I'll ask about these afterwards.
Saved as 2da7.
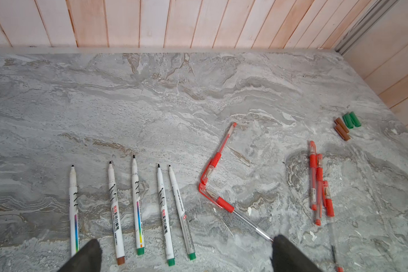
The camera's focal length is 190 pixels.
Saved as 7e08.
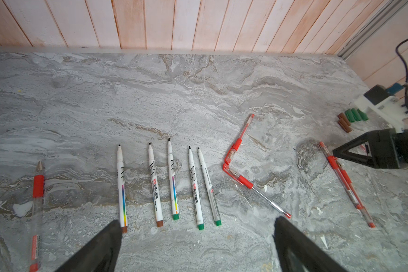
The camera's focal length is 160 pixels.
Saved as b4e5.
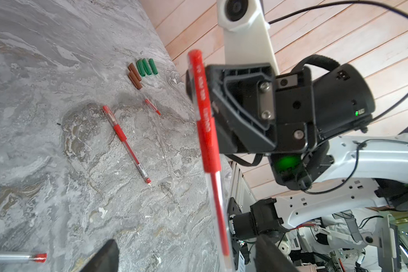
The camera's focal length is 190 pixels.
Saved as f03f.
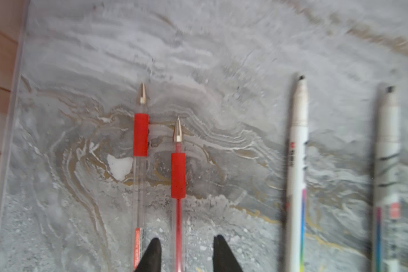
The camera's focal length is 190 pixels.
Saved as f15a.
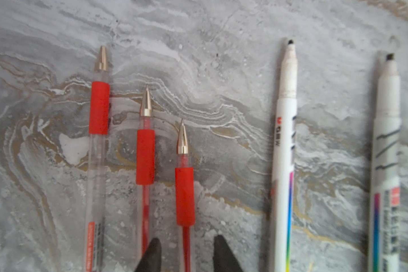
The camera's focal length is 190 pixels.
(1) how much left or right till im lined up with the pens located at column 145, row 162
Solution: 22 mm left.
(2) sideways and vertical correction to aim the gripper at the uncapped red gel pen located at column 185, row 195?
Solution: 0 mm right, then 15 mm up.
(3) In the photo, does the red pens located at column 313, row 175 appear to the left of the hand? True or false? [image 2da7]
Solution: False.
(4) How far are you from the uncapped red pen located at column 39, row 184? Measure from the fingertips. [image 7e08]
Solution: 262 mm.
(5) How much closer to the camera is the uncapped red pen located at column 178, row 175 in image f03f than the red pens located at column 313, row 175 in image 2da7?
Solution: 247 mm.
